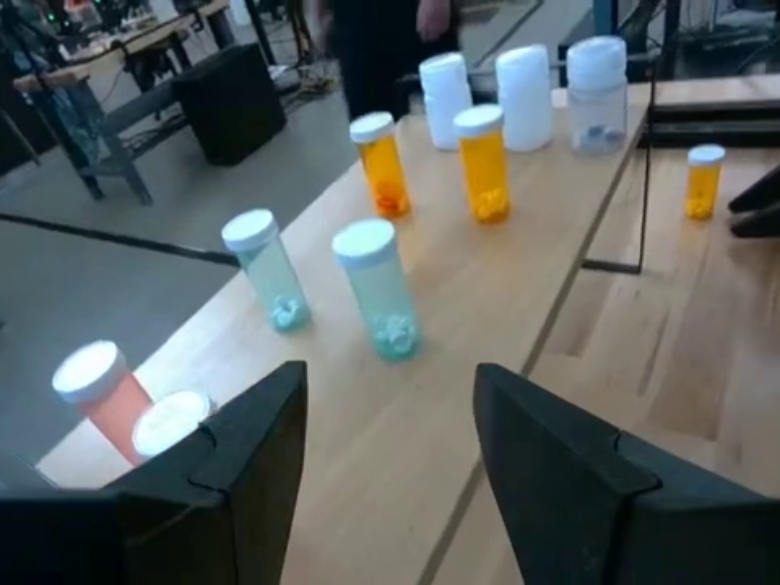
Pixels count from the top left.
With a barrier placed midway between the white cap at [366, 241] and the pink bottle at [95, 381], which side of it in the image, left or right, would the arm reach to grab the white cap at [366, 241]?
right
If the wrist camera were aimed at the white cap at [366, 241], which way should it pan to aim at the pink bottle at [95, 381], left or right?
left
